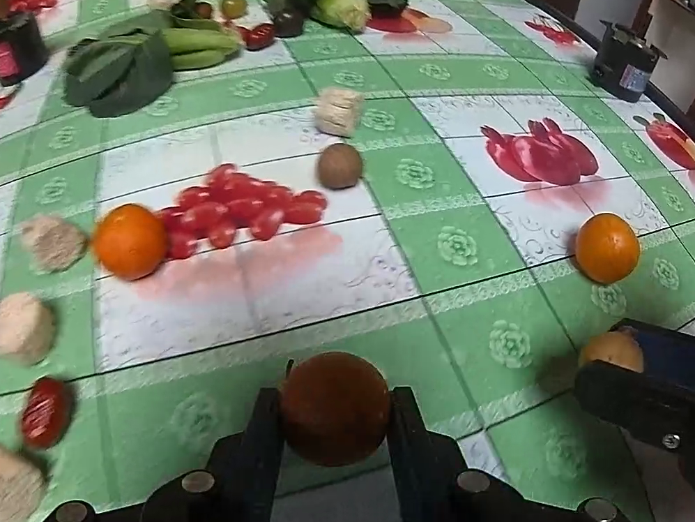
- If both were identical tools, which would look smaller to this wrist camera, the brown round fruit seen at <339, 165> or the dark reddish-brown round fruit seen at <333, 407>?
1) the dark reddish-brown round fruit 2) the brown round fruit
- 2)
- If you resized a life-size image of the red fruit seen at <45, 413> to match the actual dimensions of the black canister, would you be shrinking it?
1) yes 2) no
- 2)
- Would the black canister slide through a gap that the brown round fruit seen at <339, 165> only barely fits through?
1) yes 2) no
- 2)
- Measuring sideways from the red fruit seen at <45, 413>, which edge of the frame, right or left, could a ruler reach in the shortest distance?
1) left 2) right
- 1)
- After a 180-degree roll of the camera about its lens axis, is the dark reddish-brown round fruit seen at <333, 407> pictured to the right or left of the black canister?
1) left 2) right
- 2)
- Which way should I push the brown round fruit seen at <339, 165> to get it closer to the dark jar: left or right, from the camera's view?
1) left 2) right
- 1)
